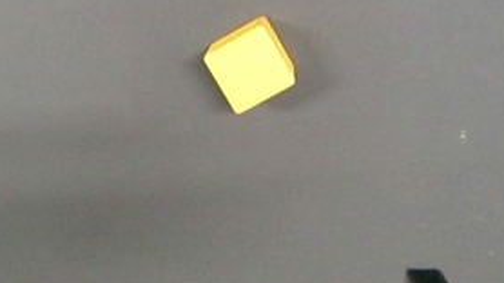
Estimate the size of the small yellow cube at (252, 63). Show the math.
Physical size ≈ 5.5 cm
Endpoints: (218, 83), (283, 47)
Size in the image = √((283 − 218)² + (83 − 47)²) = 74 px
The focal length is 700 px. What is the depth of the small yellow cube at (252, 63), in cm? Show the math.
Depth = focal length × physical size / size in the image = 700 × 5.5 / 74 = 52.0 cm
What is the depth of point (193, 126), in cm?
57.6
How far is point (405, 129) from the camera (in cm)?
56.5
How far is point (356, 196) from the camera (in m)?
0.58
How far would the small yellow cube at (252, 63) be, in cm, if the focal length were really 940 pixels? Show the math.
Depth = focal length × physical size / size in the image = 940 × 5.5 / 74 = 69.9 cm
